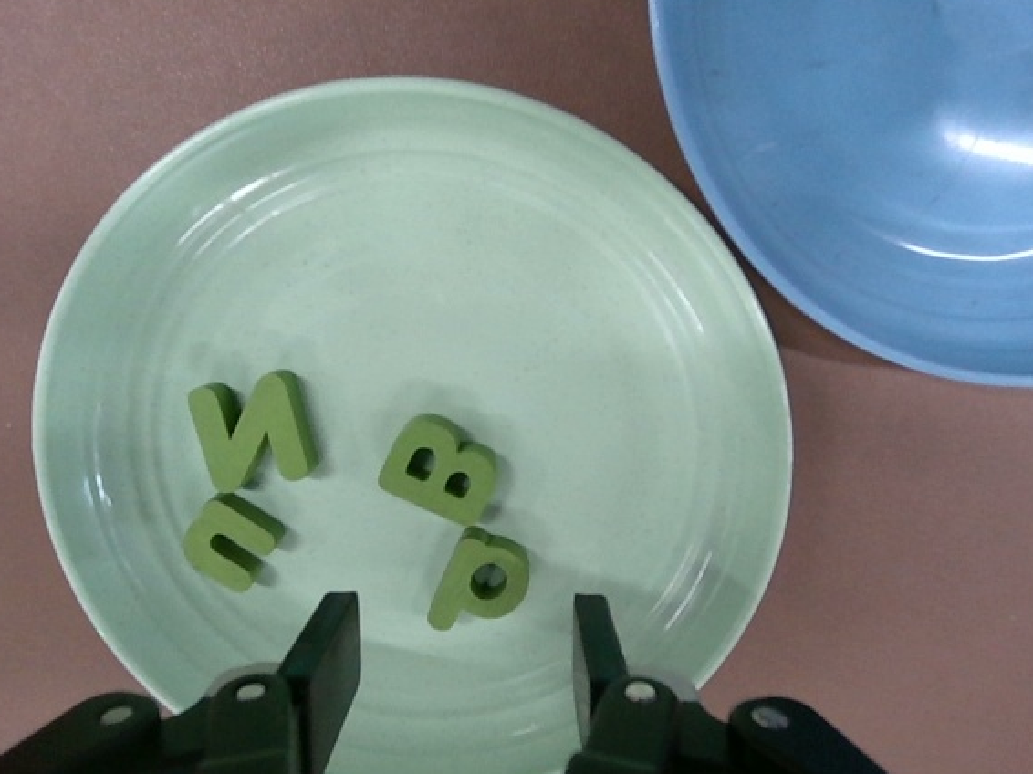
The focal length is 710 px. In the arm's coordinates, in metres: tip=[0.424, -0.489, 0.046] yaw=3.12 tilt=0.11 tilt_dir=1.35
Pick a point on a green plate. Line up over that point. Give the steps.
Green plate: pixel (393, 198)
Where the gripper would land: (475, 574)
Offset right in the image ≈ -0.019 m
Offset up in the image ≈ 0.107 m
Image right, in the arm's axes = (cos(yaw), sin(yaw)) = (cos(3.12), sin(3.12)) = (-1.000, 0.022)
Image up, in the arm's axes = (-sin(yaw), cos(yaw)) = (-0.022, -1.000)
Move = offset right · image right + offset up · image up = -0.019 · (-1.000, 0.022) + 0.107 · (-0.022, -1.000) = (0.017, -0.107) m
Goal = tip + move = (0.424, -0.489) + (0.017, -0.107) = (0.441, -0.596) m
Distance to move = √(0.017² + (-0.107)²) = 0.108 m
Already lined up (within 0.02 m)? 0.108 ≥ 0.02, so no
